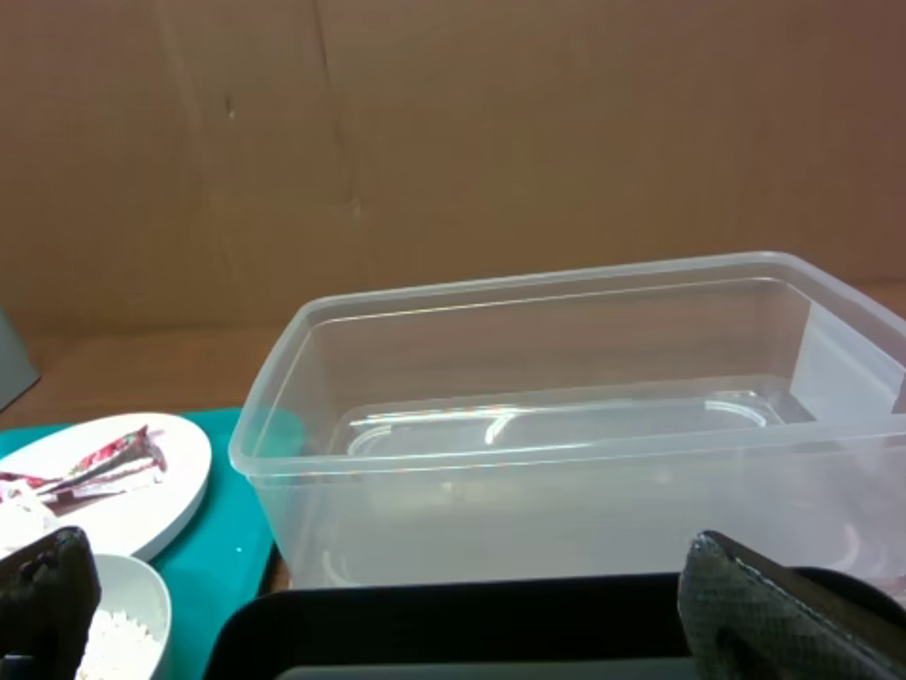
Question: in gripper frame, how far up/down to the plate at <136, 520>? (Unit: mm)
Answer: down: 195 millimeters

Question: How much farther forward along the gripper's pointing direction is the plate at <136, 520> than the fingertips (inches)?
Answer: 9.1 inches

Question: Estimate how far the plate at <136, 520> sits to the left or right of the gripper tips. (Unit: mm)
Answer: left: 159 millimeters

